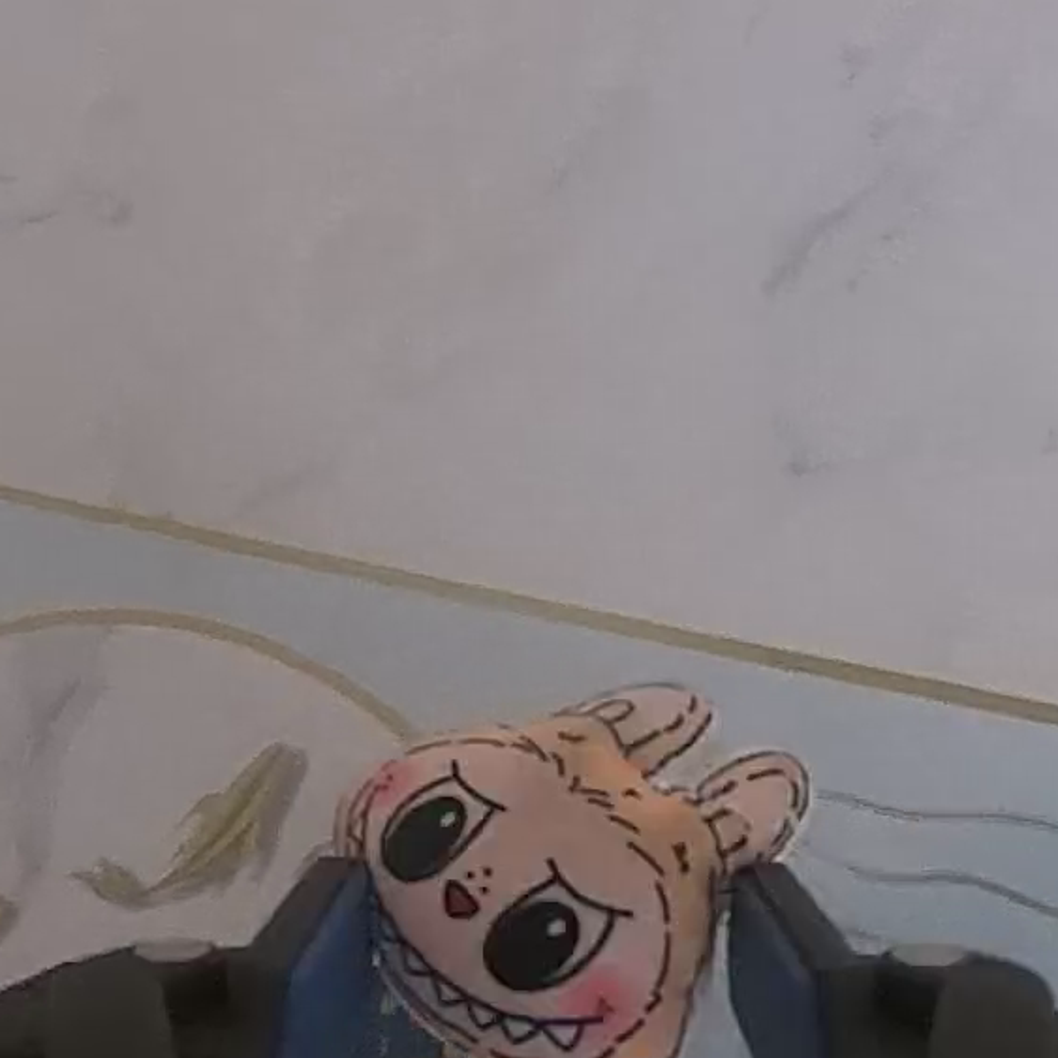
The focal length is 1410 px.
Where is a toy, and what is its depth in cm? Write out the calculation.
Location: (542, 876)
Edge pixels: (369, 780), (709, 953)
Size in the image = √((709 − 369)² + (953 − 780)²) = 381 px
Actual size ≈ 4.0 cm
Distance = focal length × actual size / size in the image = 1410 × 4.0 / 381 = 14.8 cm
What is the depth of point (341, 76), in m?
0.373
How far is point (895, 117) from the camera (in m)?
0.313
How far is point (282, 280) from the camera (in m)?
0.335
